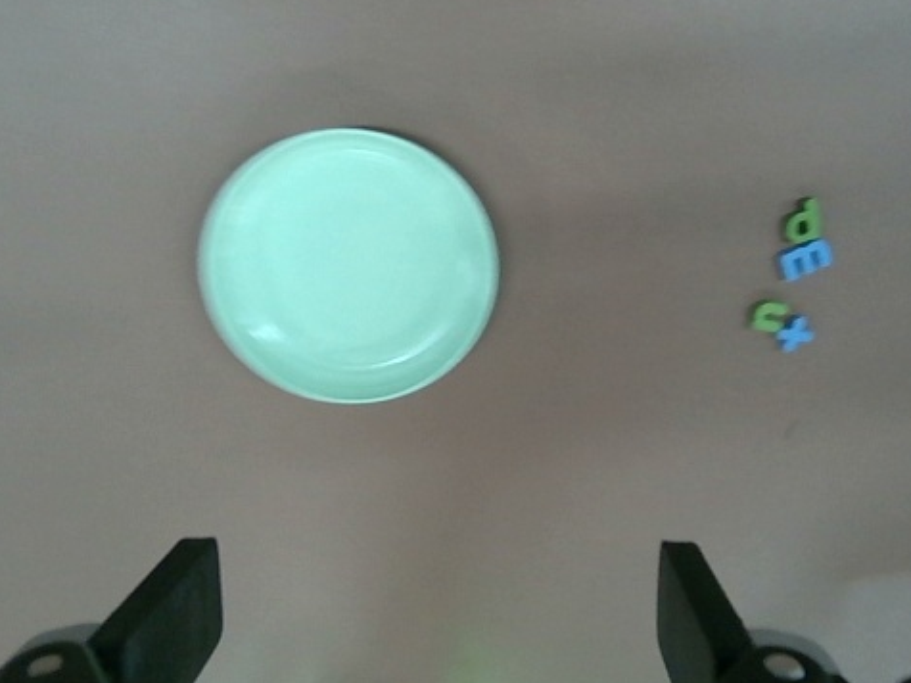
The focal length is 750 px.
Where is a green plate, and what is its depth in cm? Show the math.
Position in the image: (350, 269)
Endpoints: (200, 265), (497, 265)
Size in pixels = 497 − 200 = 297 px
Physical size ≈ 20.4 cm
Distance from the camera = focal length × physical size ÷ size in pixels = 750 × 20.4 ÷ 297 = 51.5 cm
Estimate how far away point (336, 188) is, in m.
0.518
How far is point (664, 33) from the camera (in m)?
0.509
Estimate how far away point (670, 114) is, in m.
0.529
